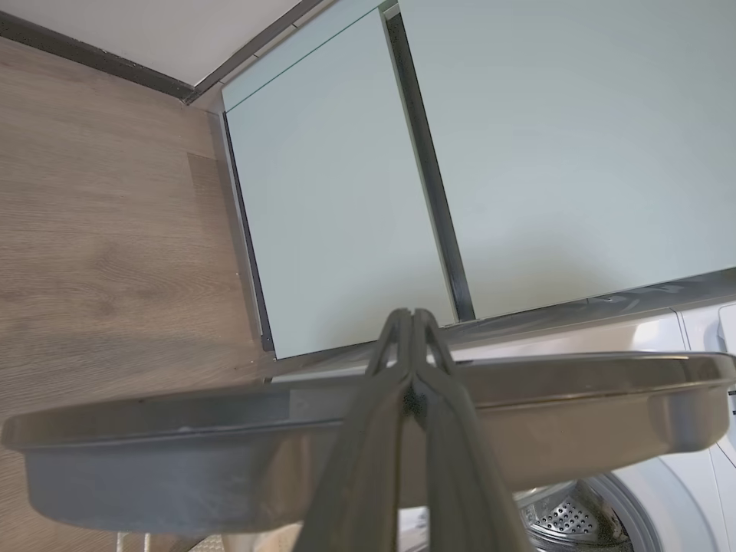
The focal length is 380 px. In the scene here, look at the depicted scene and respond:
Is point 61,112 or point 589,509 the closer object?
point 589,509

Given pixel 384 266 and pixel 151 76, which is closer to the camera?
pixel 384 266

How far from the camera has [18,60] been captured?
60.6 centimetres

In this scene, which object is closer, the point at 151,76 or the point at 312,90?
the point at 312,90

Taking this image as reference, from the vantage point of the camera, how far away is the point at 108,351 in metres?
0.59

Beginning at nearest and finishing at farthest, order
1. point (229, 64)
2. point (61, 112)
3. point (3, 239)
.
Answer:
1. point (3, 239)
2. point (61, 112)
3. point (229, 64)

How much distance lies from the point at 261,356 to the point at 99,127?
1.630 ft

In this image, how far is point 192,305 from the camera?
71.6 centimetres

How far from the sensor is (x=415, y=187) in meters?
0.54

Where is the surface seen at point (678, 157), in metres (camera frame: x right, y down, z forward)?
(0.327, -0.125, 0.355)

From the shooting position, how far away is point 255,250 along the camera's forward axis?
29.14 inches

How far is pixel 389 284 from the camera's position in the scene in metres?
0.57

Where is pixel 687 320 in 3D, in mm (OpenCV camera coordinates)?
(338, 48, 362)

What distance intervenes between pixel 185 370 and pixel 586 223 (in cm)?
65.2

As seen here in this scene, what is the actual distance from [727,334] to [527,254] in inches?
8.66

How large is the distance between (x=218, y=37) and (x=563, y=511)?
92.5 centimetres

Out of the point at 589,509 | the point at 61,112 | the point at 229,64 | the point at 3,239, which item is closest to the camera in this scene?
the point at 589,509

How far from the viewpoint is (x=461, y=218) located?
19.70 inches

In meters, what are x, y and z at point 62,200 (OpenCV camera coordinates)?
(-0.455, -0.113, 0.603)

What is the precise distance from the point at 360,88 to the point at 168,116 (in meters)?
0.44

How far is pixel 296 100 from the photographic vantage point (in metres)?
0.67

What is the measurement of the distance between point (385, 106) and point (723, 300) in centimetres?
49.3

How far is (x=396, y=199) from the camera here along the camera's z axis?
0.56 metres
